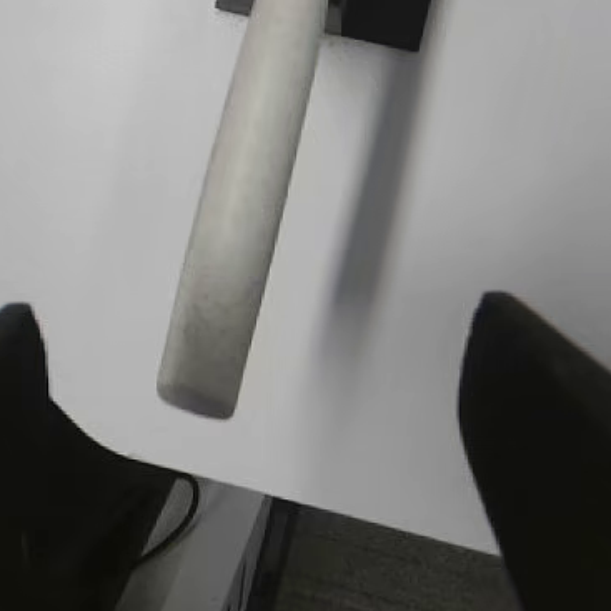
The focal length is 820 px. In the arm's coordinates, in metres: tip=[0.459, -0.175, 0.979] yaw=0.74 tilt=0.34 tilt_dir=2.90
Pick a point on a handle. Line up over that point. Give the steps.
Handle: at (252, 160)
Going straight down, the gripper lands at: (343, 182)
Error right in the picture ≈ -0.010 m
Error up in the picture ≈ 0.025 m
Picture right, in the arm's axes = (cos(yaw), sin(yaw)) = (cos(0.74), sin(0.74)) = (0.738, 0.674)
Picture up, in the arm's axes = (-sin(yaw), cos(yaw)) = (-0.674, 0.738)
Move = error right * picture right + error up * picture up = -0.010 * (0.738, 0.674) + 0.025 * (-0.674, 0.738) = (-0.024, 0.012) m
Goal = tip + move = (0.459, -0.175) + (-0.024, 0.012) = (0.435, -0.163) m
Length of the move = sqrt((-0.024)^2 + 0.012^2) = 0.027 m
Lined up already (within 0.02 m)? 0.027 >= 0.02, so no
